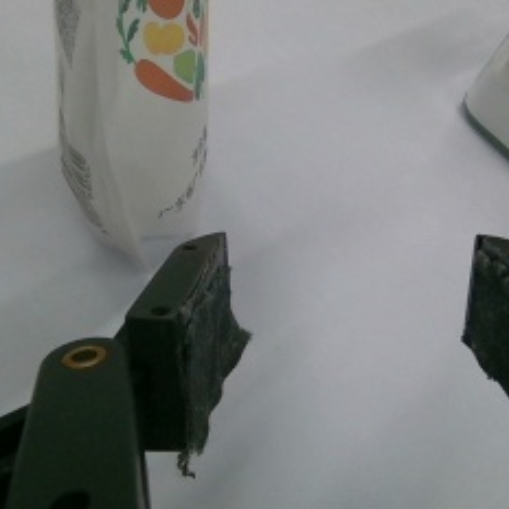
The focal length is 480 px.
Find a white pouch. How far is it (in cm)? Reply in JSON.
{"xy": [130, 40], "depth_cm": 11.2}
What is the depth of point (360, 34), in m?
0.273
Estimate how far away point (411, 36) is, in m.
0.288
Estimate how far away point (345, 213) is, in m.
0.201
